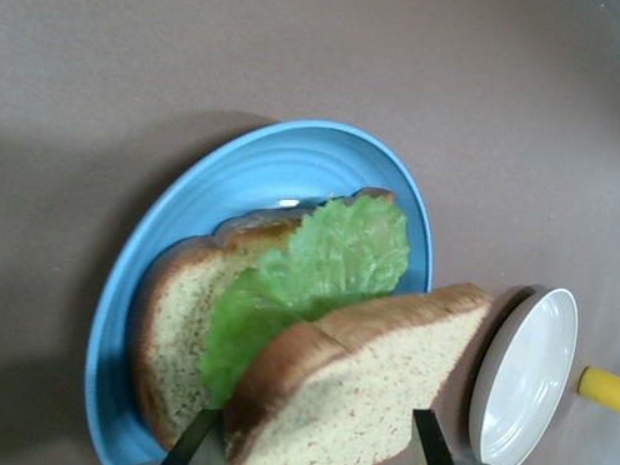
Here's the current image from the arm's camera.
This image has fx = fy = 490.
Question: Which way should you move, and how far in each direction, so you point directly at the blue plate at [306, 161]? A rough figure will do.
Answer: left by 1 centimetre / up by 10 centimetres

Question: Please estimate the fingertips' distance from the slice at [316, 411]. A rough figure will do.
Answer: 2 centimetres

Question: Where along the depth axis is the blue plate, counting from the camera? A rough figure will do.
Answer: 23 centimetres

